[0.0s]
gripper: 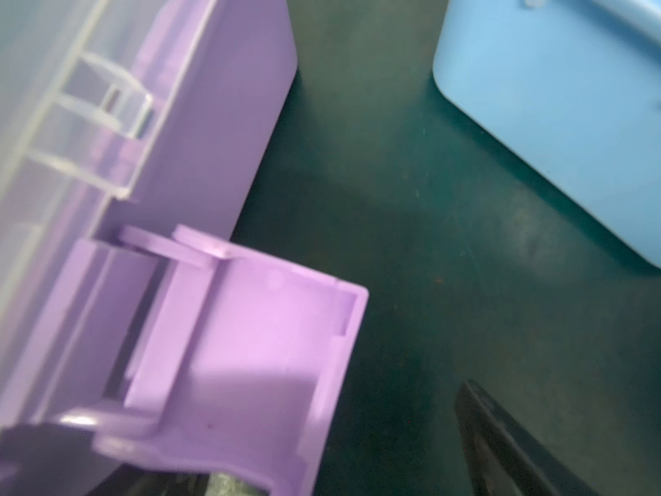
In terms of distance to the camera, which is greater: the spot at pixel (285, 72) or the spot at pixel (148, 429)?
spot at pixel (285, 72)

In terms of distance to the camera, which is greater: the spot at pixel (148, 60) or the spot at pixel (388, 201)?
spot at pixel (388, 201)

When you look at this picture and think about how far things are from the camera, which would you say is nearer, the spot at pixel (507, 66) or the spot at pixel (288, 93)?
spot at pixel (507, 66)

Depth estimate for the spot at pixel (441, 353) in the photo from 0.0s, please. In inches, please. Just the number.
4.6

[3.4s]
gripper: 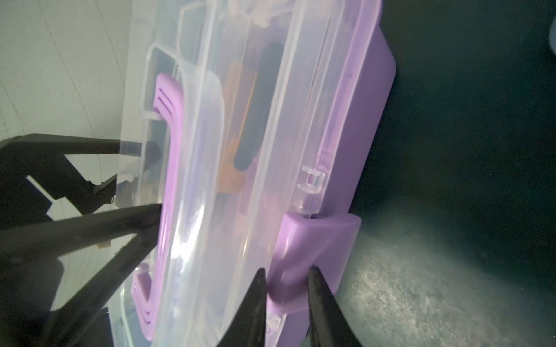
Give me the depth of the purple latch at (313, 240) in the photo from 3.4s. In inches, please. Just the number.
3.8

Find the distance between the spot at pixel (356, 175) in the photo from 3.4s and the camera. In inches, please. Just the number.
5.5

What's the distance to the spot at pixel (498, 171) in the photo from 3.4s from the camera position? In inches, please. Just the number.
4.2

